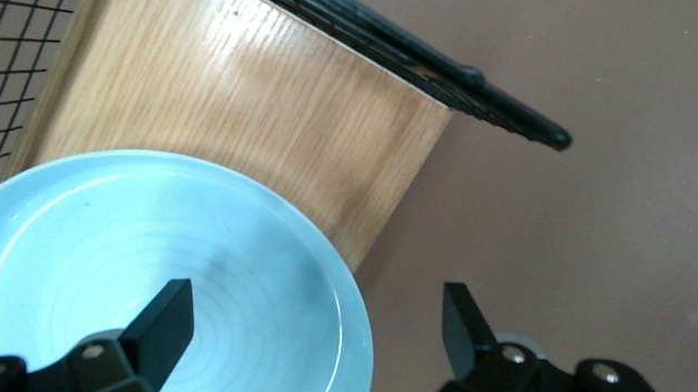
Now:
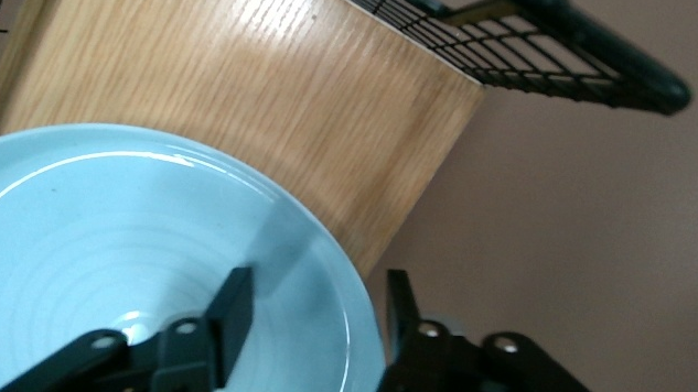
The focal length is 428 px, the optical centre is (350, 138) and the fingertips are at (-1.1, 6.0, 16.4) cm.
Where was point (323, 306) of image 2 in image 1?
[319, 299]
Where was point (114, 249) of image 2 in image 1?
[139, 252]
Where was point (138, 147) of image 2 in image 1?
[158, 167]
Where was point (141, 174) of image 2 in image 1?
[162, 189]
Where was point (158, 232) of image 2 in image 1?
[177, 238]
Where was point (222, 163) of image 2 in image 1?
[228, 179]
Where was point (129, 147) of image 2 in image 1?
[150, 167]
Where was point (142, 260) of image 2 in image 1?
[163, 261]
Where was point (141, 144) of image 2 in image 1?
[160, 165]
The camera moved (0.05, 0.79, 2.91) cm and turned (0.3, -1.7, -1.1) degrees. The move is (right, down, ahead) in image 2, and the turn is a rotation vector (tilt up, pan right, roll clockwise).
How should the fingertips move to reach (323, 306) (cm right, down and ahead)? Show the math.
In image 1: (319, 299)
Lens distortion: small
Without the rotation = (319, 299) rotated by (-0.3, 1.7, 1.1) degrees = (329, 301)
Parallax in x = 329 - 323 = 6 px, too small to triangulate
Depth ≈ 15.9 cm
Right of the camera = (x - centre x) * depth / focal length = (323 - 350) * 15.9 / 428 = -1.0 cm
Down from the camera = (y - centre y) * depth / focal length = (306 - 138) * 15.9 / 428 = 6.2 cm
Offset = (right, down, depth) - fingertips = (-1.0, 6.2, 15.9) - (-1.1, 6.0, 16.4) = (0.1, 0.2, -0.5) cm
Between the fingers? yes
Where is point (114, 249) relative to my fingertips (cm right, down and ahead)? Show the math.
In image 1: (139, 252)
Lens distortion: small
Without the rotation = (139, 252) rotated by (-0.3, 1.7, 1.1) degrees = (152, 249)
Parallax in x = 152 - 114 = 38 px
Pixels from centre = 152 - 350 = -198 px
Depth = (focal length * move right - pixels from centre * move ahead) / parallax = (428 * 0.05 - (-198) * 2.91) / 38 = (21.4 - (-576.18)) / 38 = 597.58 / 38 = 15.7 cm
Right of the camera = (x - centre x) * depth / focal length = (114 - 350) * 15.7 / 428 = -8.7 cm
Down from the camera = (y - centre y) * depth / focal length = (249 - 138) * 15.7 / 428 = 4.1 cm
Offset = (right, down, depth) - fingertips = (-8.7, 4.1, 15.7) - (-1.1, 6.0, 16.4) = (-7.6, -1.9, -0.7) cm
Between the fingers? no
